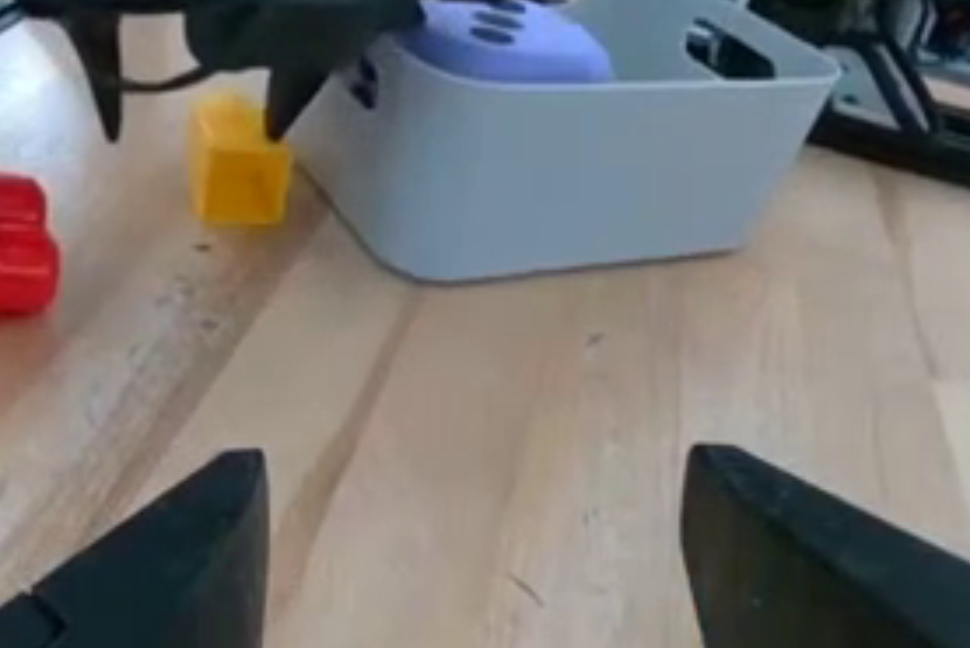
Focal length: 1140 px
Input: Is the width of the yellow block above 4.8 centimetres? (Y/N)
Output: N
